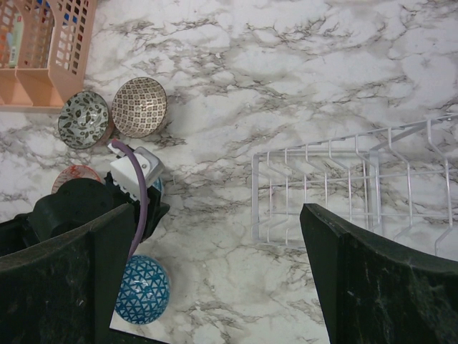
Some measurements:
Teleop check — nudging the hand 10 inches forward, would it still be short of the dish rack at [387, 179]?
Nope
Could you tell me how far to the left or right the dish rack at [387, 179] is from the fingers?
Right by 27.0 centimeters
